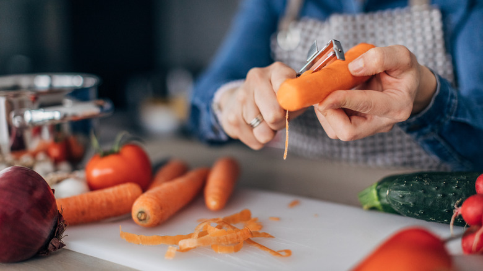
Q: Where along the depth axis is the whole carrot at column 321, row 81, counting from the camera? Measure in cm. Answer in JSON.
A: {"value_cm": 56.1}
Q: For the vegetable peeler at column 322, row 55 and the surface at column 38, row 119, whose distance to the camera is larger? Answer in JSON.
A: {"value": "surface at column 38, row 119"}
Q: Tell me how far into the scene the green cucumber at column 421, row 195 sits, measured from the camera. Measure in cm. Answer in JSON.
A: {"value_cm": 64.6}
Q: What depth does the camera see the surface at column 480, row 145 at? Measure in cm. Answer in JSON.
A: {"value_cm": 81.6}
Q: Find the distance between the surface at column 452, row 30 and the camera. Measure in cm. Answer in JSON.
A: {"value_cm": 90.3}
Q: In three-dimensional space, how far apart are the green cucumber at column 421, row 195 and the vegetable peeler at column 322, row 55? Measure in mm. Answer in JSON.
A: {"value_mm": 216}
